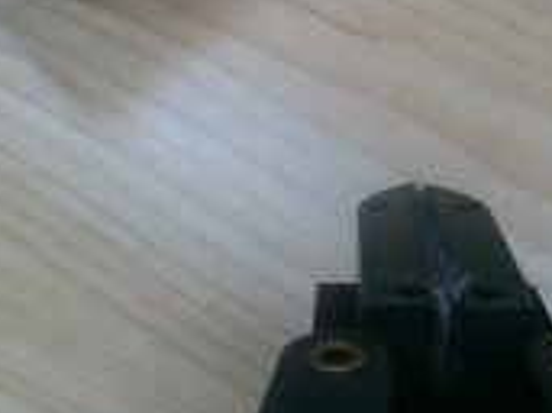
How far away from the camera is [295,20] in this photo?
0.165 m

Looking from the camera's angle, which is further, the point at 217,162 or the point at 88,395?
the point at 217,162

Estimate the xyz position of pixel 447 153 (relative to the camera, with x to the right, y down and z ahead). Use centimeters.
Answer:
(3.7, -1.2, 14.9)

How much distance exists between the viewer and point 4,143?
15.1 cm

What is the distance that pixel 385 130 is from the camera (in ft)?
0.498

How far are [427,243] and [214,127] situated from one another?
75 millimetres

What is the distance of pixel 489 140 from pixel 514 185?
0.039 feet

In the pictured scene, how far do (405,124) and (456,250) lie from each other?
0.072 metres

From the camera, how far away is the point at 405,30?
0.163 metres

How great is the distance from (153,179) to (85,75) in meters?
0.030

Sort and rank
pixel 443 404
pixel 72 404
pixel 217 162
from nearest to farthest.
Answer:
pixel 443 404
pixel 72 404
pixel 217 162

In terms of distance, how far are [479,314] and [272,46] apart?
10.2 centimetres

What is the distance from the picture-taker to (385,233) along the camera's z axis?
9.1 centimetres

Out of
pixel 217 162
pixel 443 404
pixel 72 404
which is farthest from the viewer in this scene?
pixel 217 162

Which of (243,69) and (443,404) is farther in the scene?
(243,69)

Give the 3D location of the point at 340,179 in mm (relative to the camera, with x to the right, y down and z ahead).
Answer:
(14, -6, 147)

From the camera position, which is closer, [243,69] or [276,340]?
[276,340]

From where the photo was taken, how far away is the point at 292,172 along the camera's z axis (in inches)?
5.81

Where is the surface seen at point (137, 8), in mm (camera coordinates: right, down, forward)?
(-31, -46, 166)

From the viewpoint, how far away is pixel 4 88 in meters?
0.156

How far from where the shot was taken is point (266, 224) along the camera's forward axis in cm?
14.3

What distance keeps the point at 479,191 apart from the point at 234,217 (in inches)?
2.03

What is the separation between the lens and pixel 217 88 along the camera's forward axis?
0.156 m
